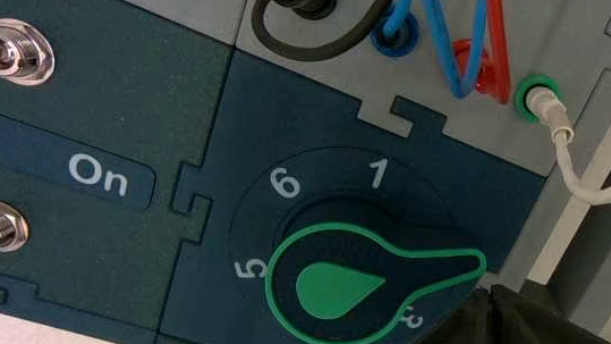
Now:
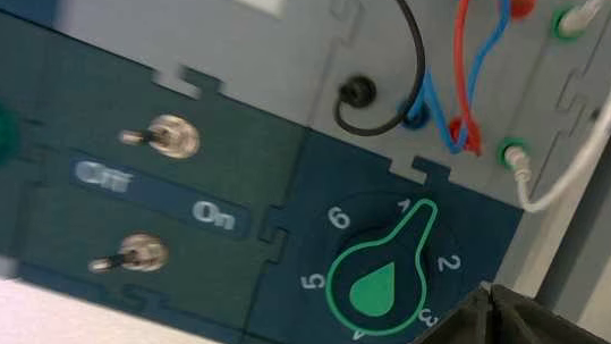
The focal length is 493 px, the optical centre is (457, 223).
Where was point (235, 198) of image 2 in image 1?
[128, 150]
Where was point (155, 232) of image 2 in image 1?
[9, 197]
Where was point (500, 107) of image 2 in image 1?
[524, 25]
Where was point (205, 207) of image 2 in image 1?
[84, 162]
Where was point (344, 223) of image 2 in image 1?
[292, 190]
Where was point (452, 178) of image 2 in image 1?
[449, 130]
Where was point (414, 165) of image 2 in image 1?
[393, 109]
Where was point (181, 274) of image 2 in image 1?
[59, 256]
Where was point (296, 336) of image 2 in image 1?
[231, 339]
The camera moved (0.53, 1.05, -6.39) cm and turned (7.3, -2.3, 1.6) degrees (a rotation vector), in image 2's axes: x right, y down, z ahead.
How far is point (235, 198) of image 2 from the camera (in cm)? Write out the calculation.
In image 1: (128, 150)
Lens distortion: small
Corrected for the turn = (128, 150) rotated by (-7.3, 2.3, -1.6) degrees = (158, 223)
Parallax in x = 158 - 235 = -77 px
Pixels from centre = 158 - 457 = -299 px
Depth = (focal length * move right - pixels from centre * move ahead) / parallax = (493 * 0.53 - (-299) * (-6.39)) / (-77) = (261.29 - 1910.61) / (-77) = -1649.32 / (-77) = 21.4 cm
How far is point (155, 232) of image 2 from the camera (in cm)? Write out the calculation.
In image 1: (9, 197)
Lens distortion: too large to triangulate
Estimated depth: about 21.2 cm
